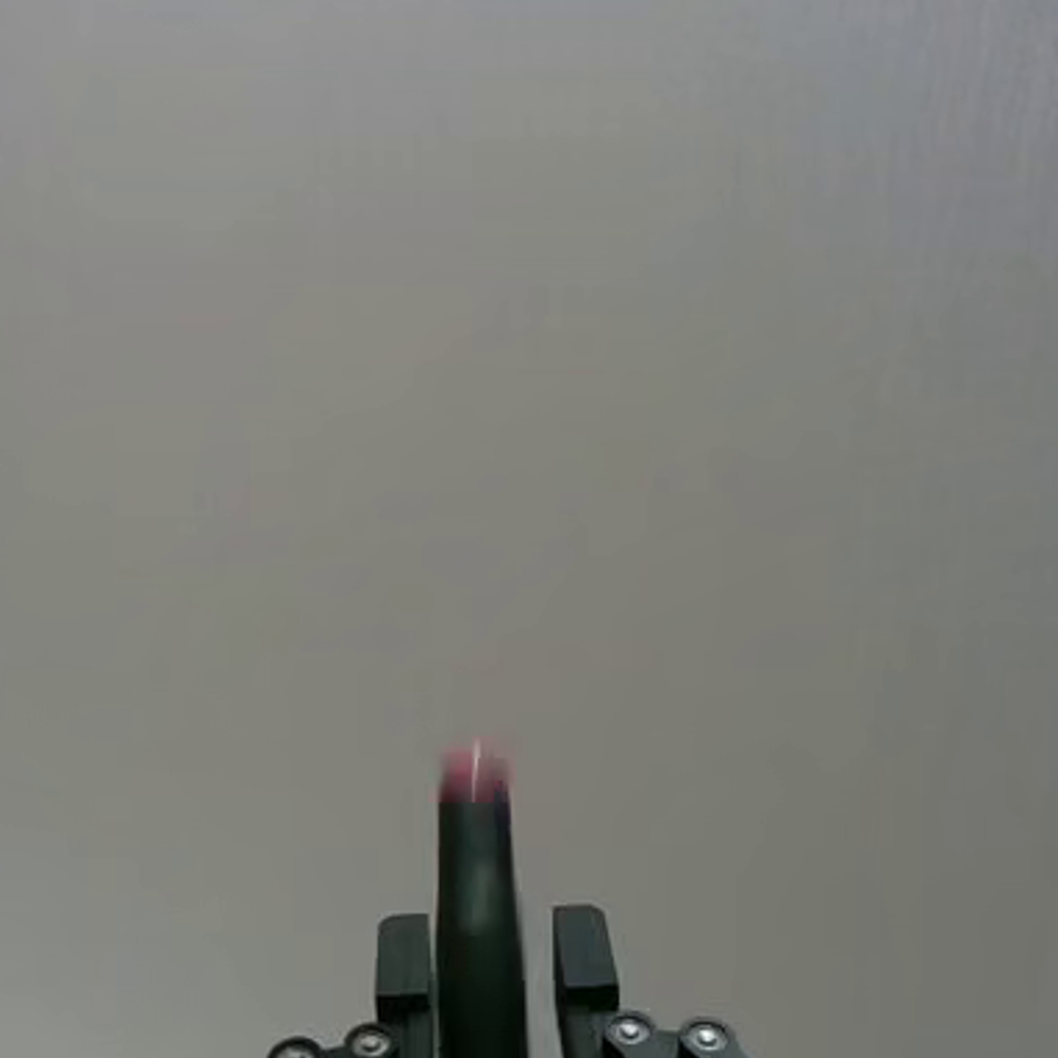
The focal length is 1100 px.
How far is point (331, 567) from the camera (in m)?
0.368
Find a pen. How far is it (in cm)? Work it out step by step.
Position in the image: (479, 903)
Endpoints: (437, 961), (523, 958)
Size in the image = sqrt((523 - 437)**2 + (961 - 958)**2) = 86 px
True size ~ 1.2 cm
Distance from the camera = focal length * true size / size in the image = 1100 * 1.2 / 86 = 15.3 cm
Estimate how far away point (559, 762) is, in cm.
32.8
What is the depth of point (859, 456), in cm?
28.6
